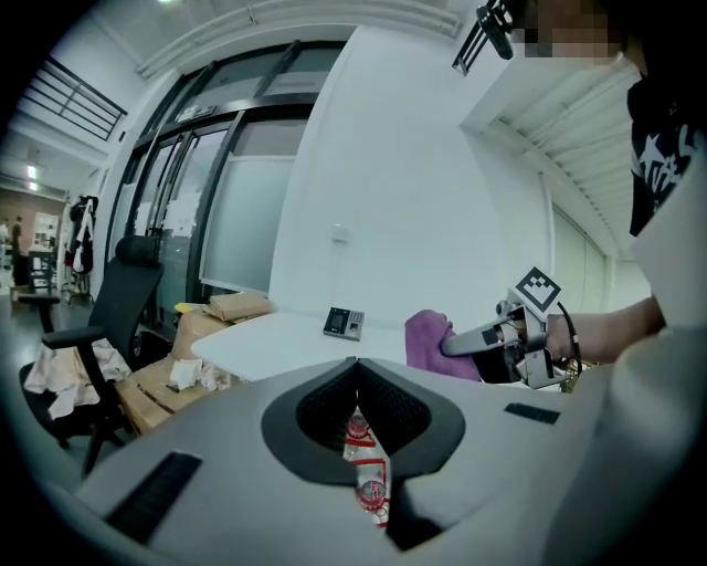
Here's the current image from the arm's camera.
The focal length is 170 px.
Q: I need to know which is nearer the camera, pixel <478, 207> or pixel <257, 241>.
A: pixel <478, 207>
Q: Tell me which of pixel <430, 344> and pixel <217, 181> is more distant from the lens.
A: pixel <217, 181>
Q: How much distance separates the camera from pixel <276, 240>?
A: 91.2 centimetres
Q: Which is the closer of the two, pixel <227, 384> or pixel <429, 389>?
A: pixel <429, 389>
